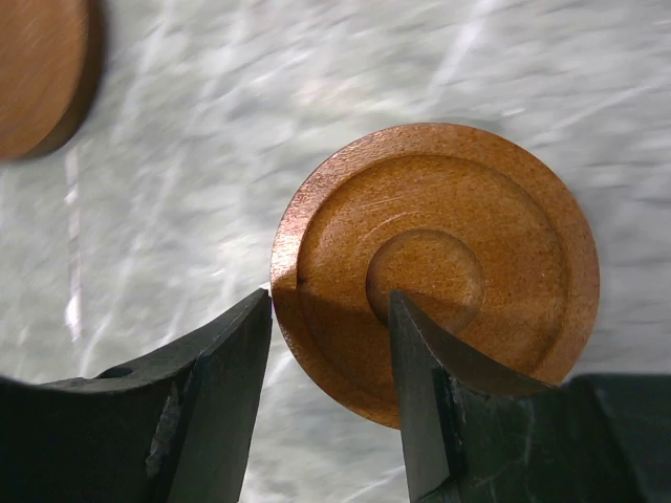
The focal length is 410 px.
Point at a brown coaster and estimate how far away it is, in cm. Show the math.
Position in the image: (444, 214)
Edge pixels: (276, 309), (587, 224)
Span in the image = sqrt((587 - 276)^2 + (309 - 224)^2) = 322 px
Physical span ≈ 10.7 cm
Distance = focal length * physical span / span in the image = 410 * 10.7 / 322 = 13.6 cm
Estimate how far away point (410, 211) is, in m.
0.138
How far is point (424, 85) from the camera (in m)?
0.138
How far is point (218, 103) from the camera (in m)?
0.155
